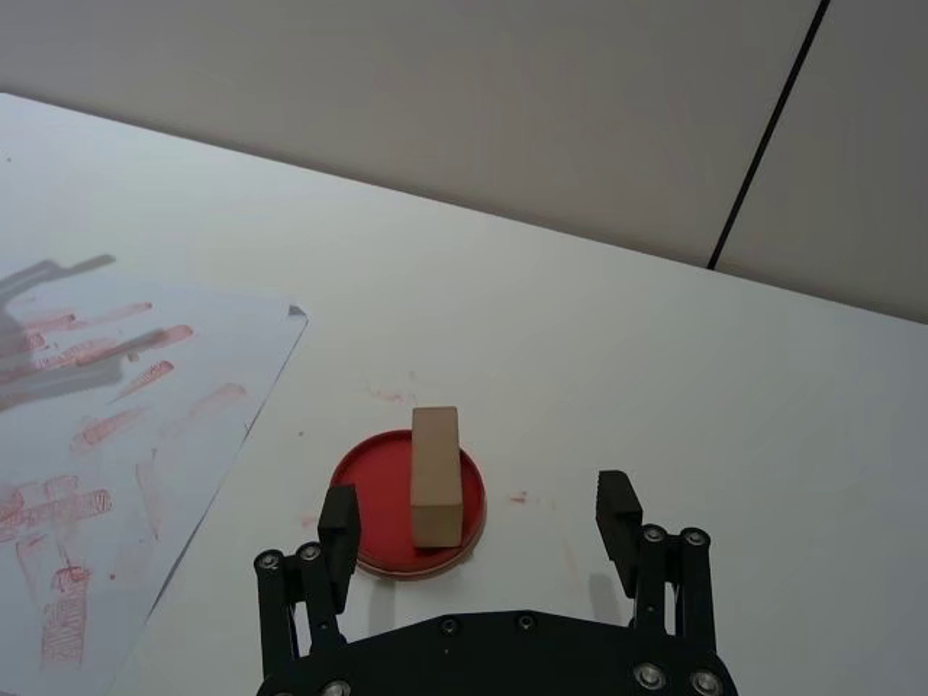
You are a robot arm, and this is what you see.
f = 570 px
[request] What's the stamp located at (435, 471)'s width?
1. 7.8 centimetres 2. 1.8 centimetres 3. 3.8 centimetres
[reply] 2
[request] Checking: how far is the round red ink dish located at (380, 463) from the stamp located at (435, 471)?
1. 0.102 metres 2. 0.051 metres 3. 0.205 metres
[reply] 2
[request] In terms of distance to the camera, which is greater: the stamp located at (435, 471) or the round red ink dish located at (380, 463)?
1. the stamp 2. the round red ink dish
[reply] 2
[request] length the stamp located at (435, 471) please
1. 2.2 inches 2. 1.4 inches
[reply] 1
